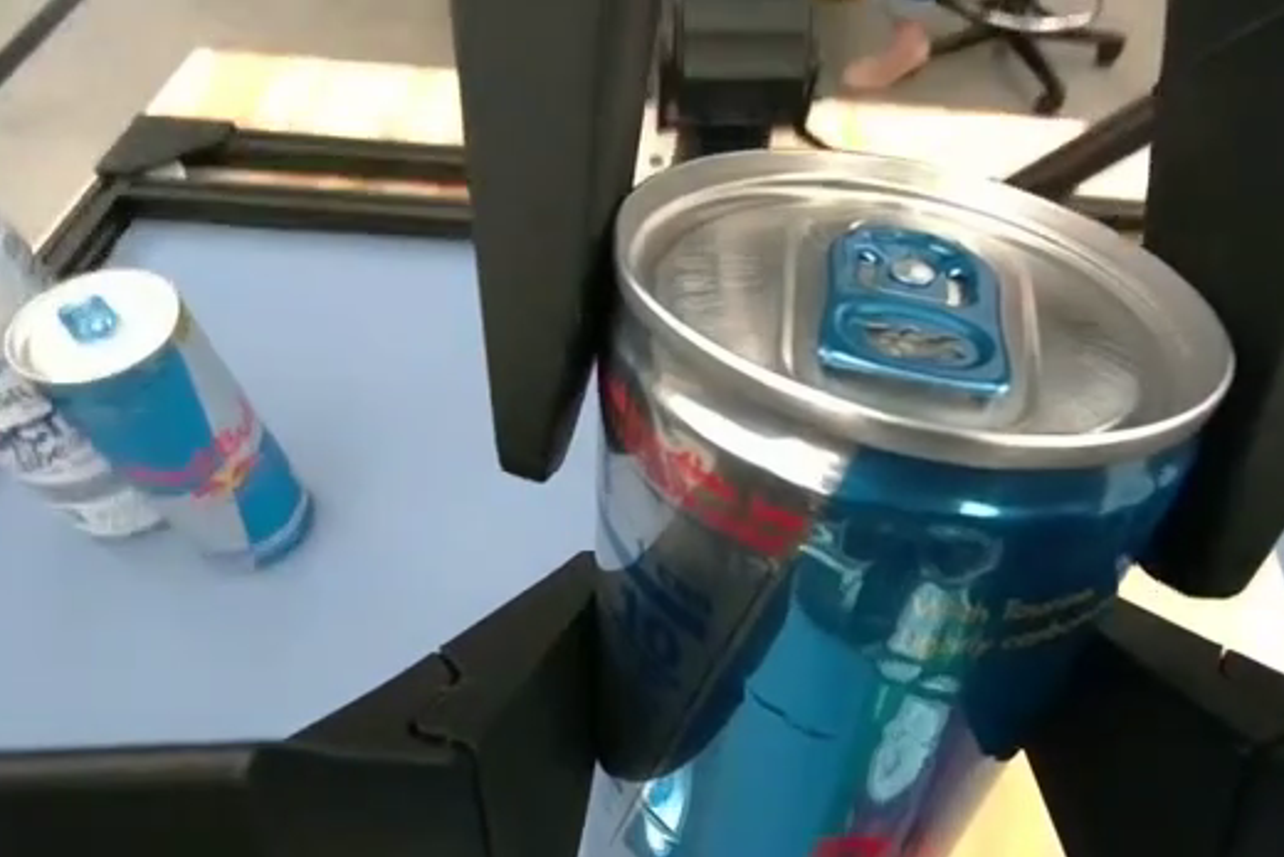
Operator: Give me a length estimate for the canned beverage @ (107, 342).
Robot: 13.0 cm
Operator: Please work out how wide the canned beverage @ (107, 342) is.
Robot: 5.1 cm
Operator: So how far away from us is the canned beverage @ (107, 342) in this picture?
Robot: 26.8 cm
